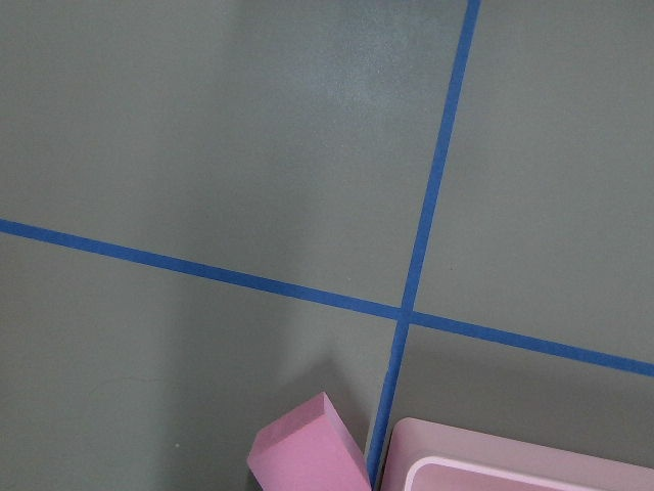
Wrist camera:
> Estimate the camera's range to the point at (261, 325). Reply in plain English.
The camera is 37 cm from the point at (261, 325).
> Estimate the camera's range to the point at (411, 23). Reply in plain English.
Approximately 38 cm.
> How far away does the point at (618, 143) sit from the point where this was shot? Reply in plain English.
Its depth is about 38 cm.
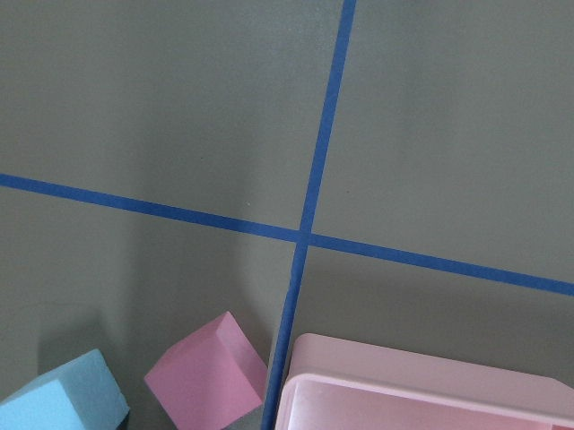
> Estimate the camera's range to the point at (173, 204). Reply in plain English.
The camera is 34 cm from the point at (173, 204).
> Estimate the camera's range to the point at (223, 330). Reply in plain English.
Approximately 30 cm.
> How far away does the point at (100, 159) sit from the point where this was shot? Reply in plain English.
Its depth is about 34 cm.
